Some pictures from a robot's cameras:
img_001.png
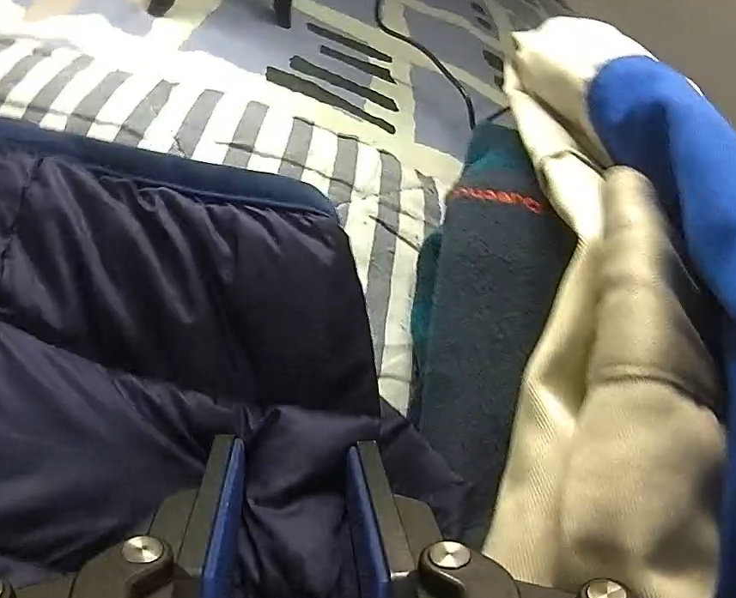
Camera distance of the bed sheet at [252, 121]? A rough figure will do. 23 centimetres
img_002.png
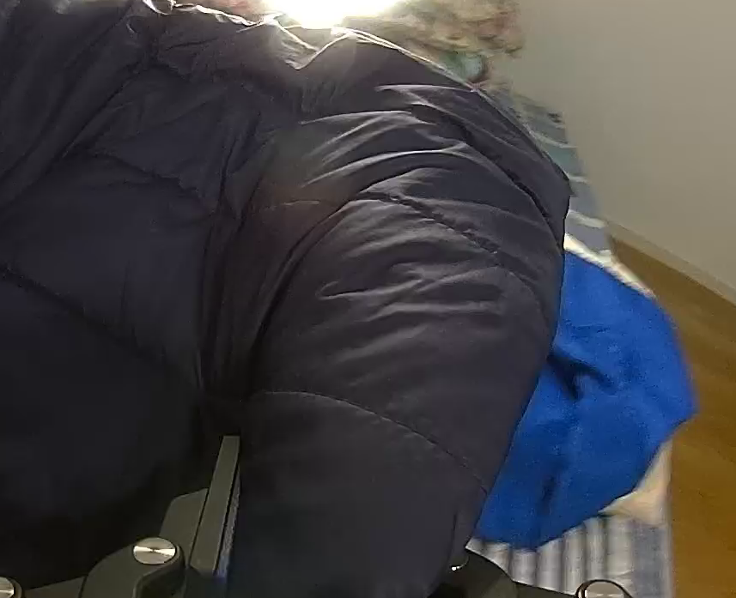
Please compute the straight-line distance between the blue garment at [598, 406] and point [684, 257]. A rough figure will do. 166 centimetres
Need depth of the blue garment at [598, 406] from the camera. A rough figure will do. 31 centimetres
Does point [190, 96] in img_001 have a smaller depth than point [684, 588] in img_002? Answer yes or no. yes
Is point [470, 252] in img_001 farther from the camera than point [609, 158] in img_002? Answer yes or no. no
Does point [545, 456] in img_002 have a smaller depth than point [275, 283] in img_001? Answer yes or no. no
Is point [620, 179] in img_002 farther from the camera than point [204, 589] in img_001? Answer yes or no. yes
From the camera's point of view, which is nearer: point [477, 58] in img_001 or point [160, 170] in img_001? point [160, 170] in img_001
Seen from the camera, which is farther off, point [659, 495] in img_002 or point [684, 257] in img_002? point [684, 257] in img_002
